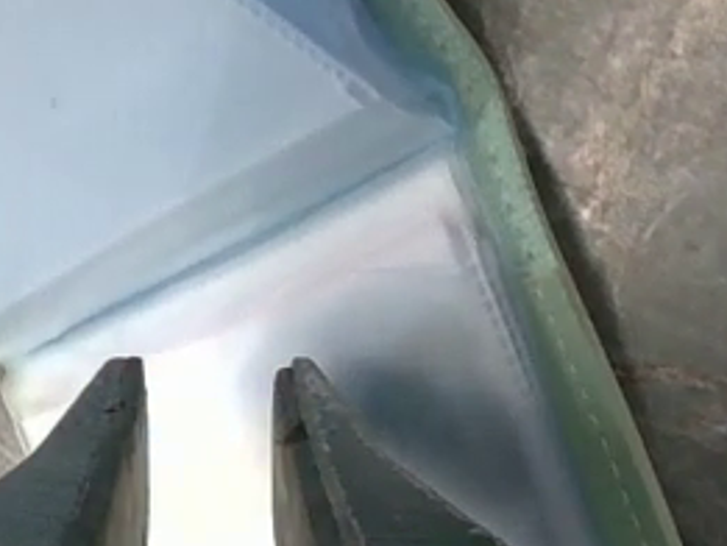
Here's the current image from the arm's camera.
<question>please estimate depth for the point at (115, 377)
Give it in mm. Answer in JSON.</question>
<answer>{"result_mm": 134}</answer>
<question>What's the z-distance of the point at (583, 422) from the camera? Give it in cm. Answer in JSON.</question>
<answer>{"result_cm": 14.1}</answer>
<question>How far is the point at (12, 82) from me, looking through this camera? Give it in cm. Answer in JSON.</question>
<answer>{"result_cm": 14.2}</answer>
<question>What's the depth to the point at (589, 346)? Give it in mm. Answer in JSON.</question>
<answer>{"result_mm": 139}</answer>
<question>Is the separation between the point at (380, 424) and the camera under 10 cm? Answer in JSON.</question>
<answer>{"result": false}</answer>
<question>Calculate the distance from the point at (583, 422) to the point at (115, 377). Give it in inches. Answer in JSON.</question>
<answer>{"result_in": 2.1}</answer>
